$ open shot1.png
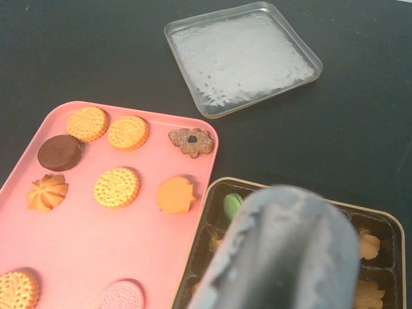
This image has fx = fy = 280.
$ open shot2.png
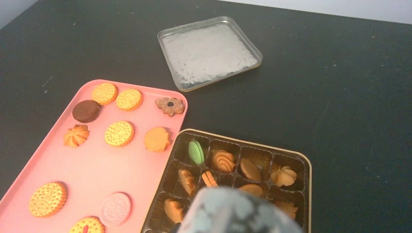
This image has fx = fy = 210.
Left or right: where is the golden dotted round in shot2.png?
Left

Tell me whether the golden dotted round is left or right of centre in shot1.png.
Left

